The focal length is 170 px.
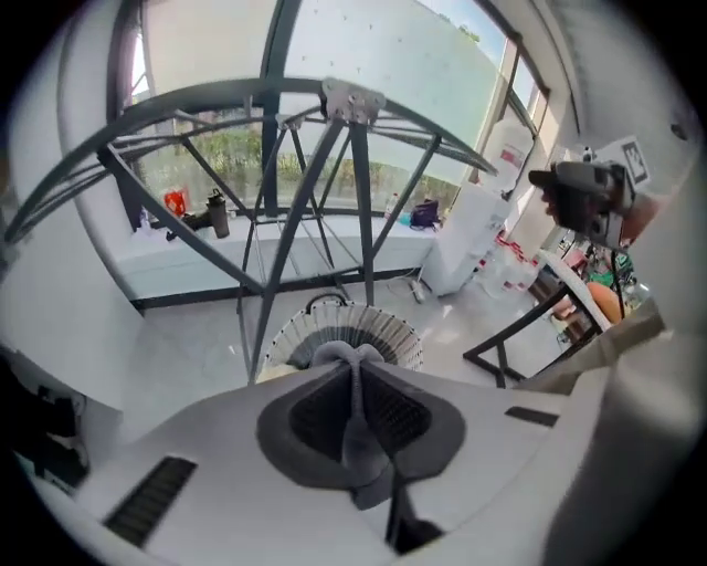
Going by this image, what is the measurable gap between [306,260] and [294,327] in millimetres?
529

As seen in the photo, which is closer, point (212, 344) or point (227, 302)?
point (212, 344)

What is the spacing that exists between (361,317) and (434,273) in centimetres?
92.9

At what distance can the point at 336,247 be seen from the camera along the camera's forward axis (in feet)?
3.08

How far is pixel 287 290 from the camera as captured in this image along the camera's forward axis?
103.2cm

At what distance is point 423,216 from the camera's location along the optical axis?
47.82 inches

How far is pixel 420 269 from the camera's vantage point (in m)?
1.38

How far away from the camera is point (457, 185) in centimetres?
130.4

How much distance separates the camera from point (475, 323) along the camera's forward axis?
1.14 meters

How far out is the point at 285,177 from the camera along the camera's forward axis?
0.88 metres

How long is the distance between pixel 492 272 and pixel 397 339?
156.0 centimetres

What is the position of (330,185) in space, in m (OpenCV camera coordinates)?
(-0.095, -0.410, 0.632)

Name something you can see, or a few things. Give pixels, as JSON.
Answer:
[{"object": "grey garment", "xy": [361, 442]}]

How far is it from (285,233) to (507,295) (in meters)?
2.00

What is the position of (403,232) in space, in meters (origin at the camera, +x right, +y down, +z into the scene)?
(0.348, -0.358, 1.111)

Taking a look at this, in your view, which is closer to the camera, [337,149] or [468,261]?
[337,149]

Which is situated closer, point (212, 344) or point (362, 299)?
point (212, 344)

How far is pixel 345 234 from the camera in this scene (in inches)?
36.09
